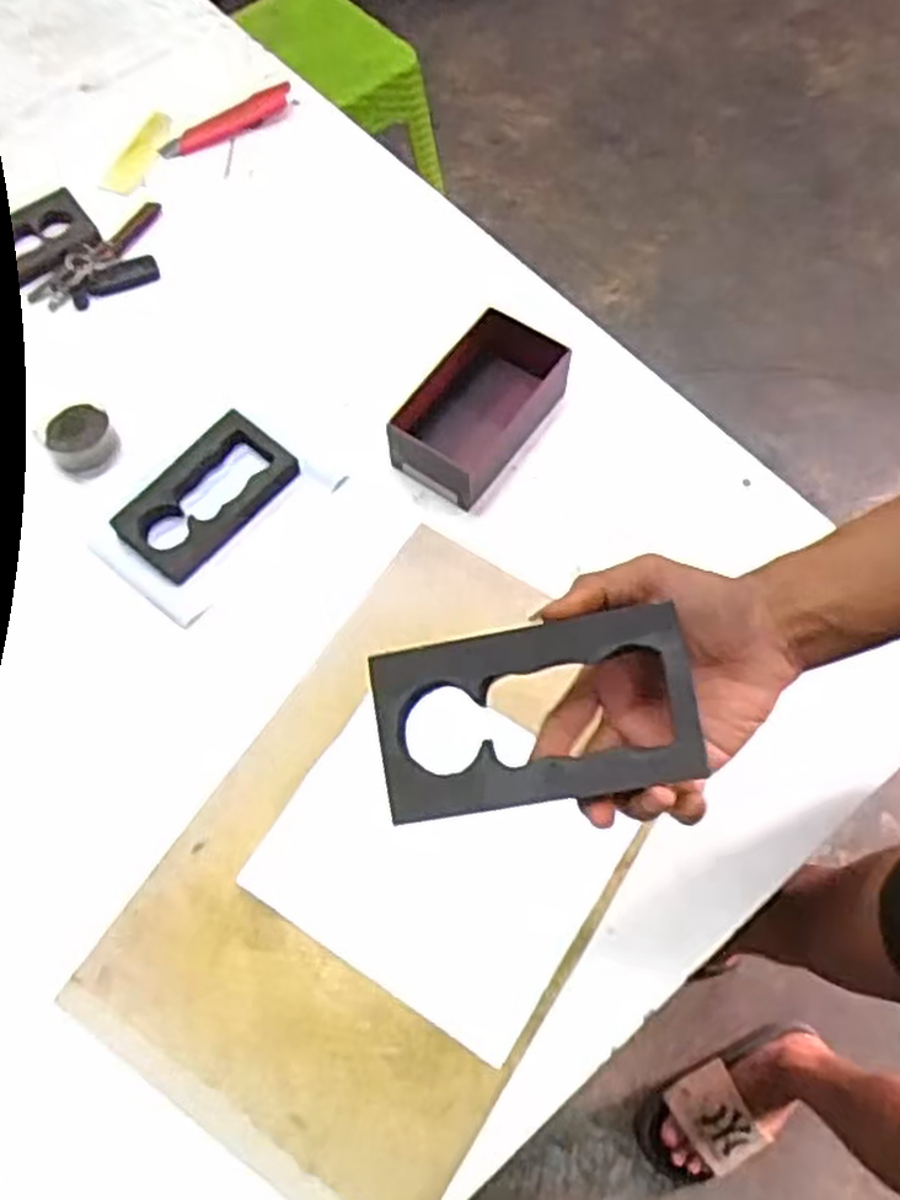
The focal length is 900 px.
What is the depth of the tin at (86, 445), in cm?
80.8
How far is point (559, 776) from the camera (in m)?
0.408
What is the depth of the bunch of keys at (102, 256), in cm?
92.9
